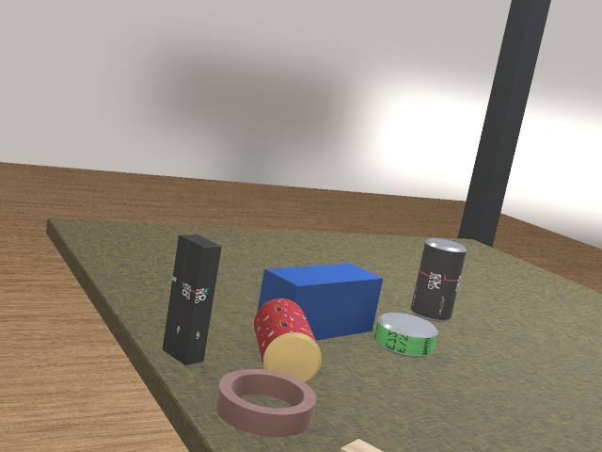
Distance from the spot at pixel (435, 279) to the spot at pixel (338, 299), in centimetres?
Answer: 22 cm
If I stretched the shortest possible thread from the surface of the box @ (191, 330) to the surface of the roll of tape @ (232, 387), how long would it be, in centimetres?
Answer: 7 cm
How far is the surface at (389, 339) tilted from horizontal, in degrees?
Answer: 90 degrees
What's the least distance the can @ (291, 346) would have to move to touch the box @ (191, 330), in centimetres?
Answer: 6 cm
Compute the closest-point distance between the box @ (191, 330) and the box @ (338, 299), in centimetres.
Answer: 13 cm
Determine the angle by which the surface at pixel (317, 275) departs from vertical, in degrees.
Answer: 90 degrees
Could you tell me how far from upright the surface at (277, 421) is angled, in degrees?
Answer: 0 degrees
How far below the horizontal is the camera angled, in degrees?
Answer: 12 degrees
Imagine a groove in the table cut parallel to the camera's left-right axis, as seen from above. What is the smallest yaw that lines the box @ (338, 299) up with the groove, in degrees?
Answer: 41 degrees
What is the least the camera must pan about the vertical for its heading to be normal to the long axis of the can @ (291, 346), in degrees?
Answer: 81 degrees
